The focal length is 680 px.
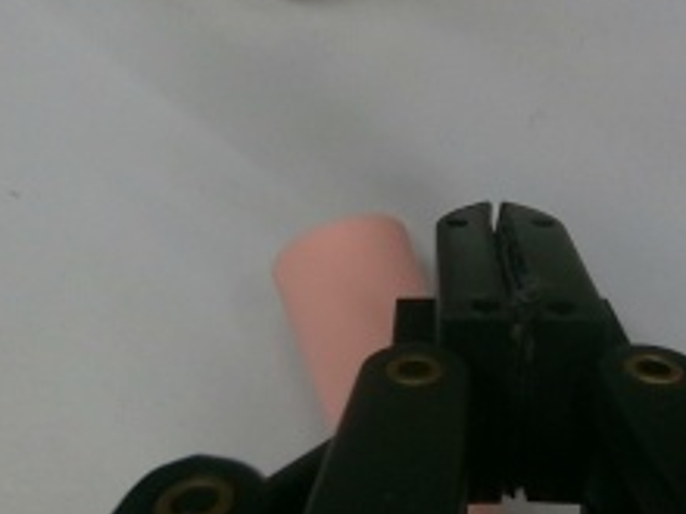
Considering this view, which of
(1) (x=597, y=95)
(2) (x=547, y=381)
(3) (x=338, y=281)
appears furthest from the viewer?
(1) (x=597, y=95)

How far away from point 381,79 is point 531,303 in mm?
125

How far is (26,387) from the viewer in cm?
15.6

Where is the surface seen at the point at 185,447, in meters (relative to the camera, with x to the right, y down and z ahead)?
(-0.033, 0.040, 0.150)

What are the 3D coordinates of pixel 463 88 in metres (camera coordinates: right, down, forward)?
(0.034, -0.047, 0.185)

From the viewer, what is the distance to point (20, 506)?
147 mm

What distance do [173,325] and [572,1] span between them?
0.147 m

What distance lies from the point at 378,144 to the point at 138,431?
8.9 centimetres

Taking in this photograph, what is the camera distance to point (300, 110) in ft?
0.601

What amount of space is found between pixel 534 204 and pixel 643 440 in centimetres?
12.0

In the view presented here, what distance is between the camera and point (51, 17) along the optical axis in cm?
19.7

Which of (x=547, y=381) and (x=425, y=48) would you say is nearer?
(x=547, y=381)

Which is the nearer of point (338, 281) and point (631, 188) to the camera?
point (338, 281)

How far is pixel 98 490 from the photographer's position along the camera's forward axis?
0.484ft

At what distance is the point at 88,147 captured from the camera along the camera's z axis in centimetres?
18.0

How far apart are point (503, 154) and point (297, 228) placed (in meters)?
0.058

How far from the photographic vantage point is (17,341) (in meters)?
0.160

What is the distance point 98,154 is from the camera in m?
0.179

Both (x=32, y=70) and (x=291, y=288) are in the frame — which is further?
(x=32, y=70)

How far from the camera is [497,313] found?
0.248 ft

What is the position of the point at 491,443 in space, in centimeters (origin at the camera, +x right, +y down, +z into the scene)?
(1.7, 2.1, 7.4)

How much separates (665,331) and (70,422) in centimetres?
13.6

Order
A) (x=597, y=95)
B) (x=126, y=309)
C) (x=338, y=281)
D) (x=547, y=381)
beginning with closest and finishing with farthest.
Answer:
(x=547, y=381)
(x=338, y=281)
(x=126, y=309)
(x=597, y=95)
